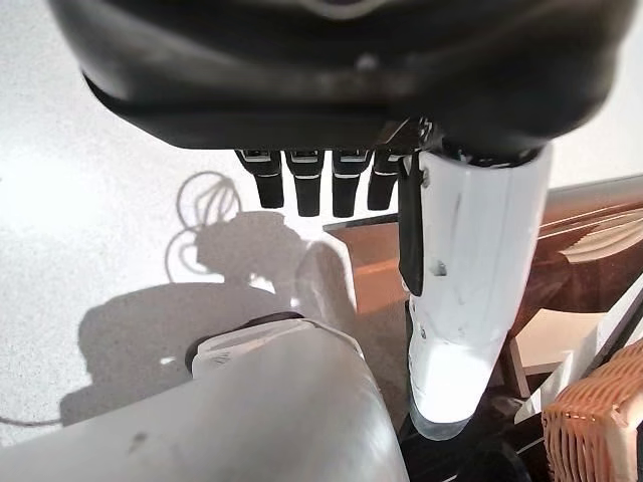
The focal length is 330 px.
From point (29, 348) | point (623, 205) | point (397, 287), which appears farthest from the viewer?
point (397, 287)

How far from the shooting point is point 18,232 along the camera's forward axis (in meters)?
0.44

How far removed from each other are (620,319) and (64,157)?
3.505 ft

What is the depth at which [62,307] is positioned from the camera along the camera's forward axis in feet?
1.43

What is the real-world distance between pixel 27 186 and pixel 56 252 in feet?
0.33

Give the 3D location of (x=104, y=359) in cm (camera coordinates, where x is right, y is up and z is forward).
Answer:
(-30.3, -16.8, 44.0)

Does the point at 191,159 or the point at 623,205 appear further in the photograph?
the point at 191,159

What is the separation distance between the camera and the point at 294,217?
549 millimetres

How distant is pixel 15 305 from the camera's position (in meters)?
0.42

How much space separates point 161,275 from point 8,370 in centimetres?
20.8

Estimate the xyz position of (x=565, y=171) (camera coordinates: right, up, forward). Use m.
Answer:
(0.545, 0.149, 0.752)

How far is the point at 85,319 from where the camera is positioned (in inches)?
17.36

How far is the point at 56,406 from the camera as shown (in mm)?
418

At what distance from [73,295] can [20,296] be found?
0.06 meters

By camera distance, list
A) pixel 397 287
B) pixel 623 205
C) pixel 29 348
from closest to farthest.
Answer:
pixel 623 205
pixel 29 348
pixel 397 287

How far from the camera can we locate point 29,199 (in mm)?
446

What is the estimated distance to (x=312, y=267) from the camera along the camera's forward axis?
543mm

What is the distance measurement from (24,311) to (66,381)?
10.6 cm

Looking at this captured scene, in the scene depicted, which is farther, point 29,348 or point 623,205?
point 29,348

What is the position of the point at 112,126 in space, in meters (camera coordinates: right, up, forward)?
(-0.327, 0.165, 0.491)

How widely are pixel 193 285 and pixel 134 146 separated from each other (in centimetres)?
23.1

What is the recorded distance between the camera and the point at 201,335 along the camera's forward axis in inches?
18.81
